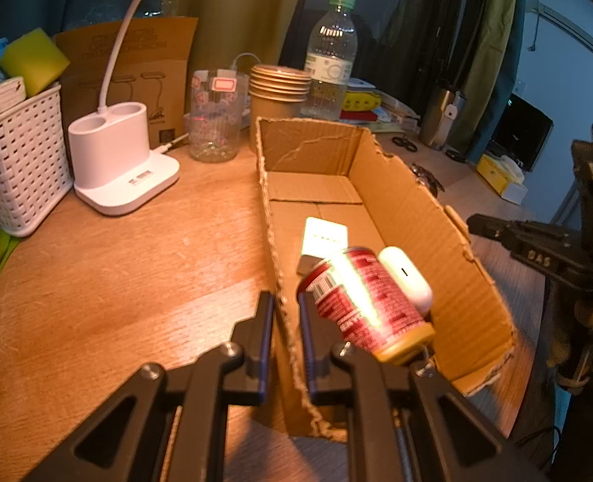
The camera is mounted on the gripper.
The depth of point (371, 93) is 0.466 m.
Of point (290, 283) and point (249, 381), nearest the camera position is point (249, 381).
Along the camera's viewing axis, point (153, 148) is 0.277 m out.
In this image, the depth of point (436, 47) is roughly 0.785 m.
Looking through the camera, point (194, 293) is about 0.161 m away.
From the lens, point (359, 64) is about 0.678 m away.
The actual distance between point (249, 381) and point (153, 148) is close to 0.310 m.
